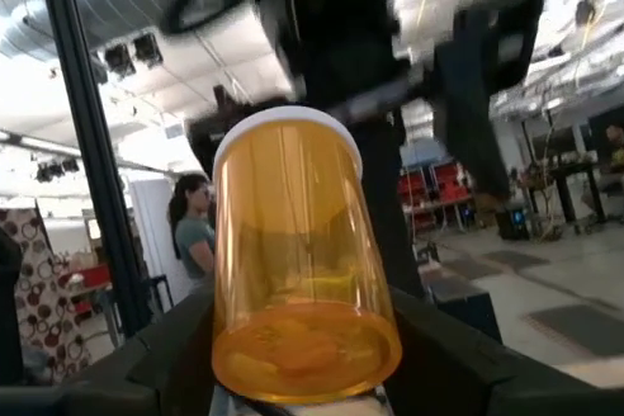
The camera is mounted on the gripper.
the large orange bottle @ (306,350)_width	3.9cm
